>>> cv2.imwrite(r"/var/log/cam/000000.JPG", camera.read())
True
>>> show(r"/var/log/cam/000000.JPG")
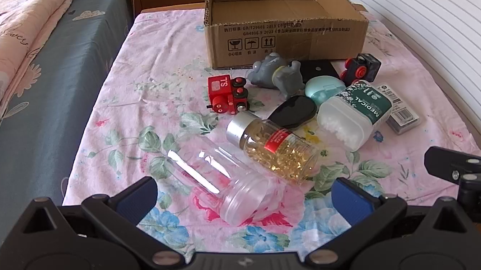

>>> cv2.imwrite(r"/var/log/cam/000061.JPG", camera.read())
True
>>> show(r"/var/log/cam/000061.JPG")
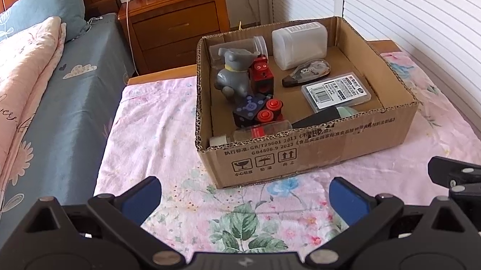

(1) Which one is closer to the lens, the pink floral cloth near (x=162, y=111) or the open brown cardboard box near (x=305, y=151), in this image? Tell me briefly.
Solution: the open brown cardboard box
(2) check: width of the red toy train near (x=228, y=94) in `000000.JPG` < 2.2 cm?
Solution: No
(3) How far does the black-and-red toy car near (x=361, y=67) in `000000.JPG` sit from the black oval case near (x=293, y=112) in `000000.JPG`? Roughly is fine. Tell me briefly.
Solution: Somewhere around 12 cm.
